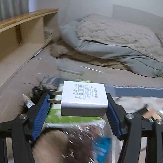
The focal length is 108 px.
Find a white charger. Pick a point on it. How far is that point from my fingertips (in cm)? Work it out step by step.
Where the fingertips would meet: pixel (75, 96), depth ≈ 13.1 cm
White charger: pixel (83, 98), depth ≈ 10.0 cm
Ahead = object depth - fingertip depth = 10.0 - 13.1 = -3.1 cm
Right of the fingertips ≈ 0.8 cm
Down from the fingertips ≈ -0.6 cm
Distance = √(ahead² + right² + down²) = √((-3.1)² + 0.8² + (-0.6)²) = 3.3 cm
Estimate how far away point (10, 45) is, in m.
0.769
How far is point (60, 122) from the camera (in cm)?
21.5
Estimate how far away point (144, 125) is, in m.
0.061
